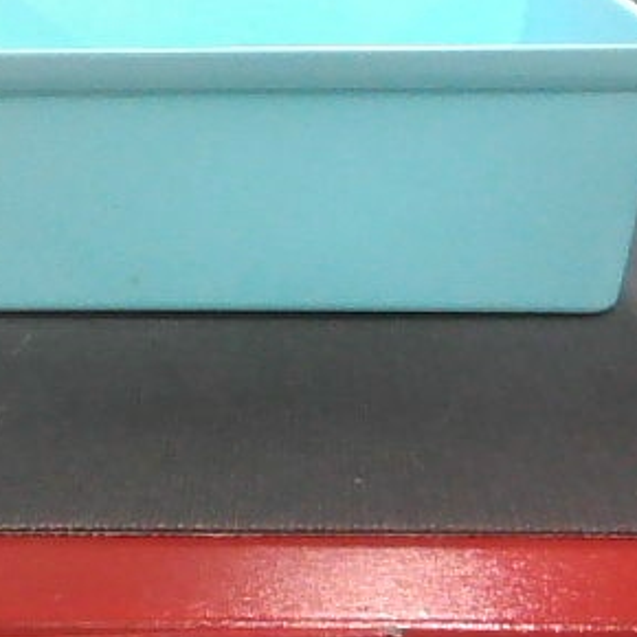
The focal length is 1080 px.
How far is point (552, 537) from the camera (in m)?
0.283
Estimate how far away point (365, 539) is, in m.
0.284
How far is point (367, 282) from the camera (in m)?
0.386
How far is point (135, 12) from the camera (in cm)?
57.6
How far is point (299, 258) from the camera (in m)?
0.384
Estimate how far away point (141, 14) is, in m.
0.576
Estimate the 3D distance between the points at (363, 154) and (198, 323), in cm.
8.7
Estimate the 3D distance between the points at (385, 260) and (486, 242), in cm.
3.6
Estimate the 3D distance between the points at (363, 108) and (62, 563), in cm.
17.4
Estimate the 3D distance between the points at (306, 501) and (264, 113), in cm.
13.3
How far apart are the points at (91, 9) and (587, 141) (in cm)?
31.0
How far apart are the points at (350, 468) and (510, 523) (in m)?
0.049
